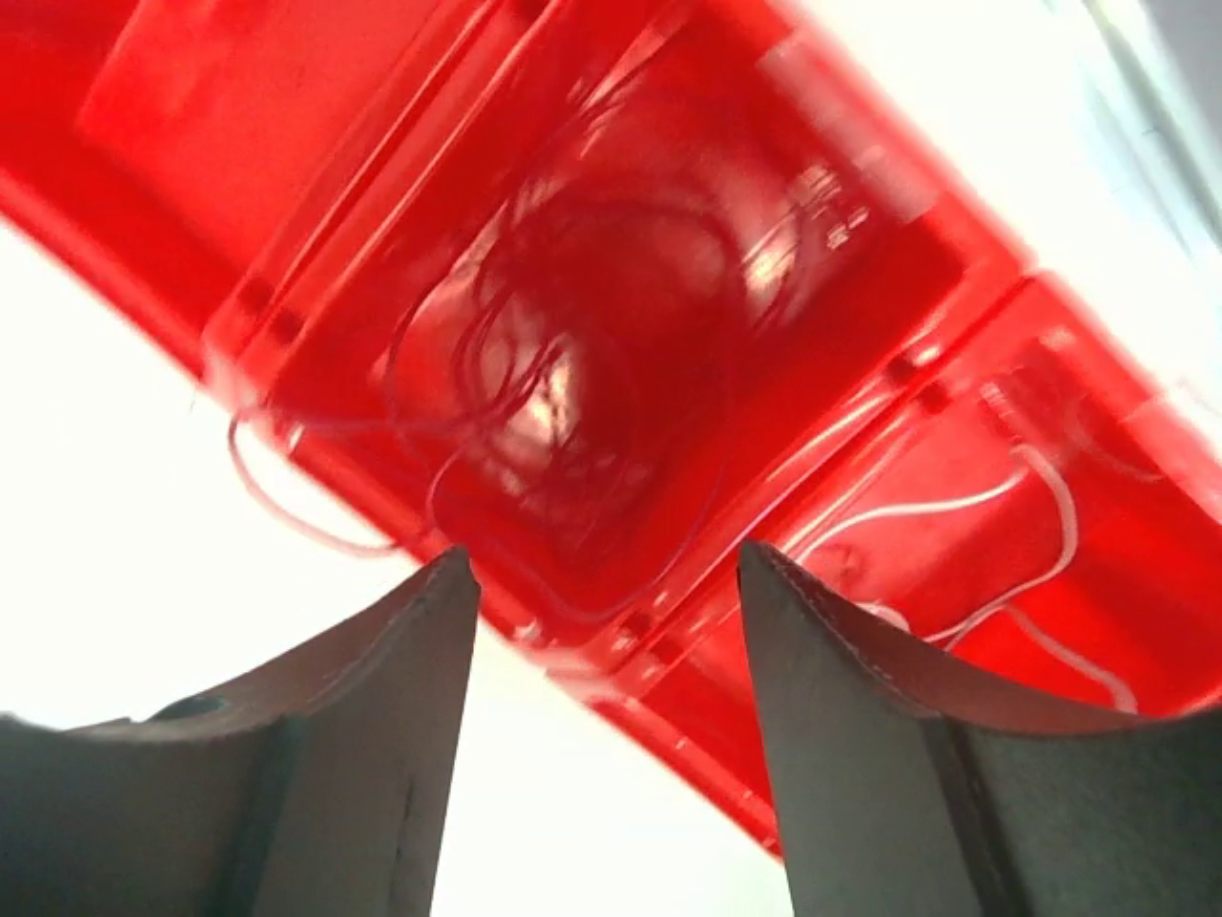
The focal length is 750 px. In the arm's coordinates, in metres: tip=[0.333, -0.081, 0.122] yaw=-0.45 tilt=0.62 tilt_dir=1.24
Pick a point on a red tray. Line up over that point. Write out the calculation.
Red tray: pixel (277, 176)
Where the gripper would land: (637, 439)
Error right in the picture: about -0.114 m
Error up in the picture: about 0.085 m
Picture right, in the arm's axes = (cos(yaw), sin(yaw)) = (cos(-0.45), sin(-0.45)) = (0.900, -0.435)
Picture up, in the arm's axes = (-sin(yaw), cos(yaw)) = (0.435, 0.900)
Move = error right * picture right + error up * picture up = -0.114 * (0.900, -0.435) + 0.085 * (0.435, 0.900) = (-0.066, 0.126) m
Target = tip + move = (0.333, -0.081) + (-0.066, 0.126) = (0.267, 0.045) m
Length of the move = sqrt((-0.066)^2 + 0.126^2) = 0.142 m
Lined up to begin with (within 0.02 m)? 0.142 >= 0.02, so no
